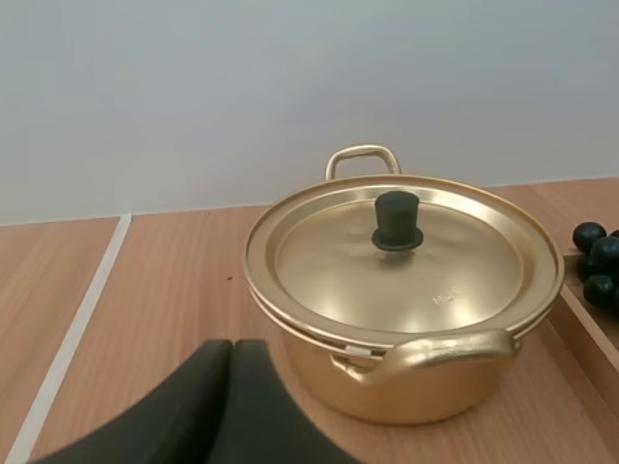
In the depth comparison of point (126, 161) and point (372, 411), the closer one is point (372, 411).
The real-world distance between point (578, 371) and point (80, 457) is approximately 30.3 centimeters.
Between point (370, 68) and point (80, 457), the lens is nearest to point (80, 457).
